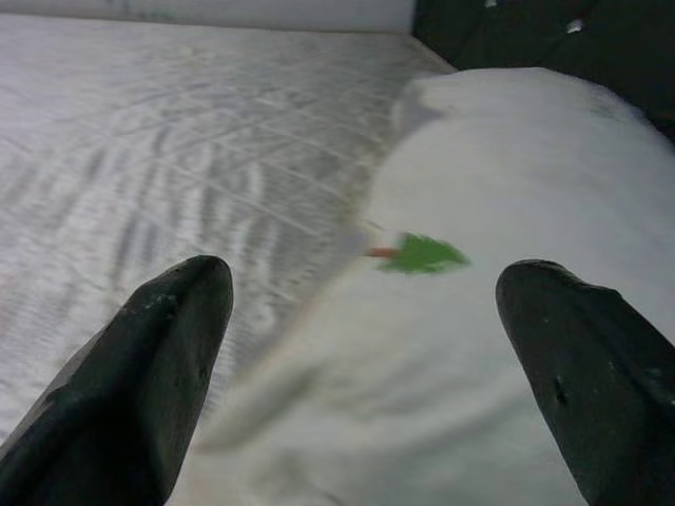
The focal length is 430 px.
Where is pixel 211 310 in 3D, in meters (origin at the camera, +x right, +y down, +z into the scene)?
(-0.028, 0.012, 0.091)

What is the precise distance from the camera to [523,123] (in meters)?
0.36

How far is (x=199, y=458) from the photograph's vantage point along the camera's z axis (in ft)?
0.92

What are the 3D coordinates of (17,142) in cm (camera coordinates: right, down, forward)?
(-44.9, -15.2, 59.2)

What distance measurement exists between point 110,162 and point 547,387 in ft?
2.03

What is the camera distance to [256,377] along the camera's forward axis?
0.25 metres

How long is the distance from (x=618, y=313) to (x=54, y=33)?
1281 mm

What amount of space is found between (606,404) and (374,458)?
181mm

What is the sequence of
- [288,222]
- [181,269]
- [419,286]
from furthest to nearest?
1. [288,222]
2. [419,286]
3. [181,269]

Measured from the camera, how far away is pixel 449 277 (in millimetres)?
244

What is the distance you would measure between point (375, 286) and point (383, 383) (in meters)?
0.05

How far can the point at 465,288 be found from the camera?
0.24m

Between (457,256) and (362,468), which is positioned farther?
(457,256)

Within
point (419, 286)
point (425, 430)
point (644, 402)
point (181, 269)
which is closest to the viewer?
point (644, 402)

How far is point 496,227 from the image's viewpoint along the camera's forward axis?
265 mm

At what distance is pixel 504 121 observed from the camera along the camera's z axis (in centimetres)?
36.5

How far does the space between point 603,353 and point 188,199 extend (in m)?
0.52

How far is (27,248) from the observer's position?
42.7 cm

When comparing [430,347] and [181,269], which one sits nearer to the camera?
[181,269]

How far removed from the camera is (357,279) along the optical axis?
9.96 inches

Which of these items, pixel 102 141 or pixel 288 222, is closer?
pixel 288 222

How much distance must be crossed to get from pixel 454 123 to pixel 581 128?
103 millimetres

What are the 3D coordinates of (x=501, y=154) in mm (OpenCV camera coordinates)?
(120, -74, 323)
